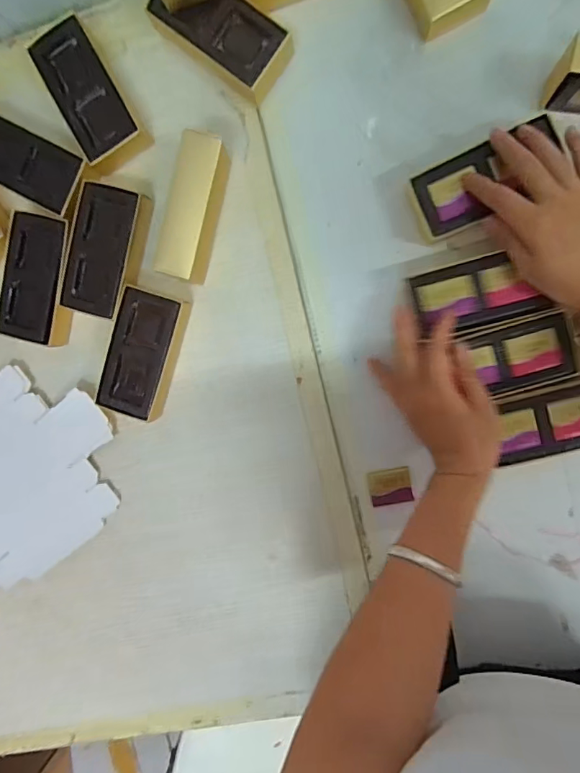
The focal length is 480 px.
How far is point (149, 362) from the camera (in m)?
0.425
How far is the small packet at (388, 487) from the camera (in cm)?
44.0
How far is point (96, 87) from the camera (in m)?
0.401
